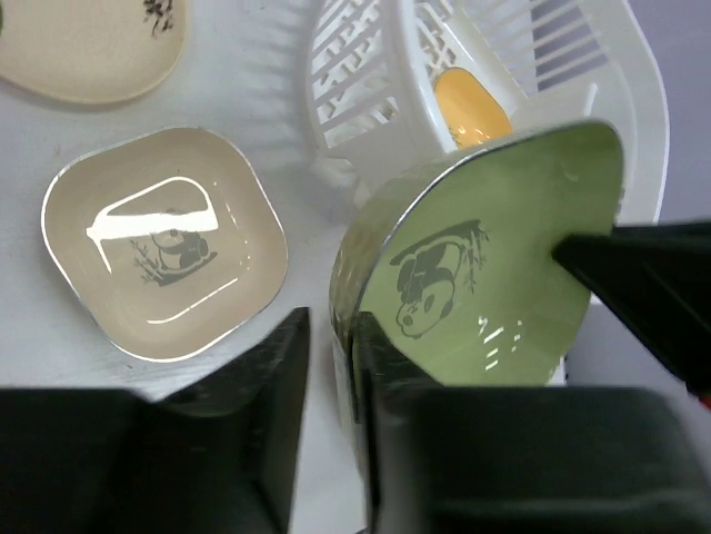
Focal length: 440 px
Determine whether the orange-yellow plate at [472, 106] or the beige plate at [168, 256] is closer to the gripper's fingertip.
beige plate
